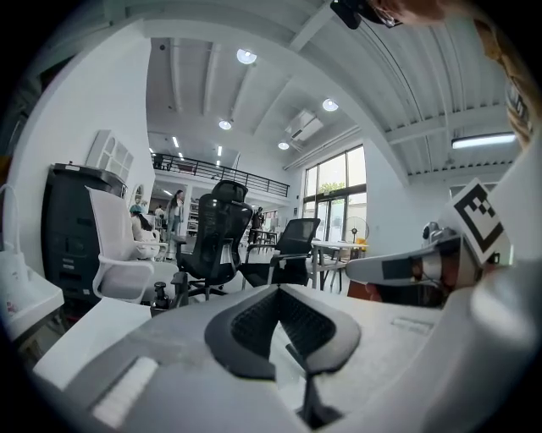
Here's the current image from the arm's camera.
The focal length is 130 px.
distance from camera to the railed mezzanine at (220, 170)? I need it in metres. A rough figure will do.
Measured from the camera, the railed mezzanine at (220, 170) is 5.2 m away.

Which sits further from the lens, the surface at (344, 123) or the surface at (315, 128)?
In this photo, of the surface at (315, 128) and the surface at (344, 123), the more distant one is the surface at (315, 128).

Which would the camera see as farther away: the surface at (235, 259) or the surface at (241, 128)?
Seen from the camera, of the surface at (235, 259) and the surface at (241, 128) the further one is the surface at (241, 128).

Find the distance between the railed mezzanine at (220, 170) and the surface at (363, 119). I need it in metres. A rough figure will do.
Between the railed mezzanine at (220, 170) and the surface at (363, 119), the distance is 5.4 m.

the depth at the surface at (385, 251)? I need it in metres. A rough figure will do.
The camera is separated from the surface at (385, 251) by 2.7 m.

